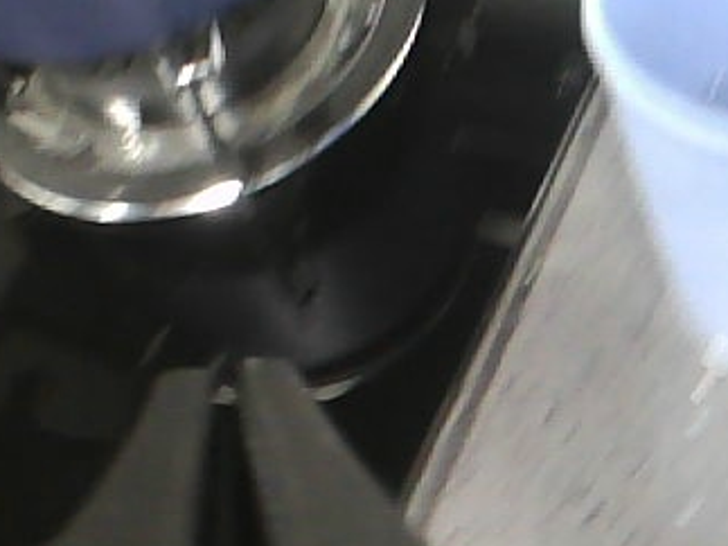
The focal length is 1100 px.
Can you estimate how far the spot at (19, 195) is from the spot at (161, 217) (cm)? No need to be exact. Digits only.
6
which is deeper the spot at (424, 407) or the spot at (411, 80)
spot at (411, 80)
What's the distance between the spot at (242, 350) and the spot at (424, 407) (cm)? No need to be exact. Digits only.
6
